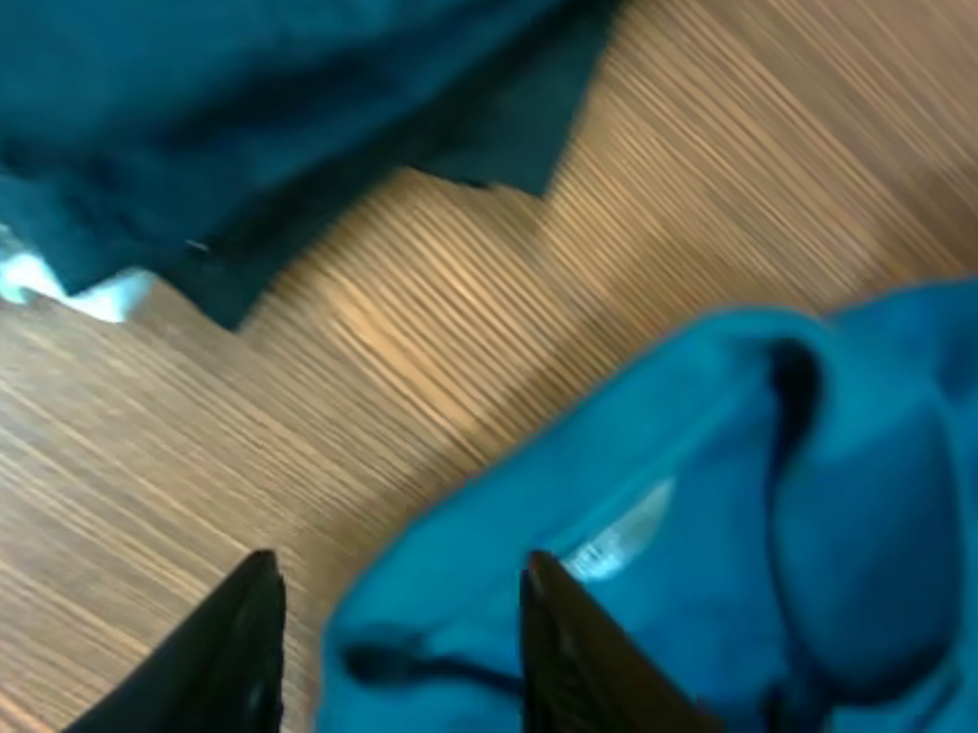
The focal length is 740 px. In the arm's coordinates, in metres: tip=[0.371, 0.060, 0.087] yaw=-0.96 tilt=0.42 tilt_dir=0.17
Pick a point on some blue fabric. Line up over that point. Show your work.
Blue fabric: at (877, 573)
Spot straight below the gripper: (332, 426)
Error right in the picture ≈ 0.145 m
Error up in the picture ≈ -0.040 m
Picture right, in the arm's axes = (cos(yaw), sin(yaw)) = (cos(-0.96), sin(-0.96)) = (0.574, -0.819)
Picture up, in the arm's axes = (-sin(yaw), cos(yaw)) = (0.819, 0.574)
Move = error right × picture right + error up × picture up = 0.145 × (0.574, -0.819) + (-0.040) × (0.819, 0.574) = (0.050, -0.142) m
New position = tip + move = (0.371, 0.060) + (0.050, -0.142) = (0.421, -0.082) m
Distance to move = √(0.050² + (-0.142)²) = 0.151 m
Lined up already (within 0.02 m)? 0.151 ≥ 0.02, so no
